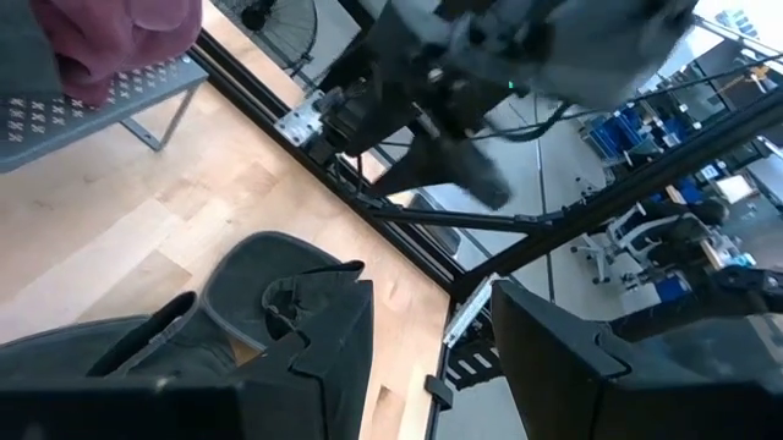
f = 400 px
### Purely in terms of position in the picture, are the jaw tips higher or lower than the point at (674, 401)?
higher

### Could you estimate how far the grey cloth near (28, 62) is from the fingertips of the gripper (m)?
0.291 m

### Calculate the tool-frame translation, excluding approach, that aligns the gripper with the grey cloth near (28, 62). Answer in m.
left by 0.234 m and up by 0.066 m

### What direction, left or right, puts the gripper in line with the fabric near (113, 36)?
left

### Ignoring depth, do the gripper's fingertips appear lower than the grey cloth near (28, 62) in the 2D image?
yes

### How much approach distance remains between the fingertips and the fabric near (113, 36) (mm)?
206 mm

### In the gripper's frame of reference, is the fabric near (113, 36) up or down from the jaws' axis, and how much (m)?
up by 0.086 m

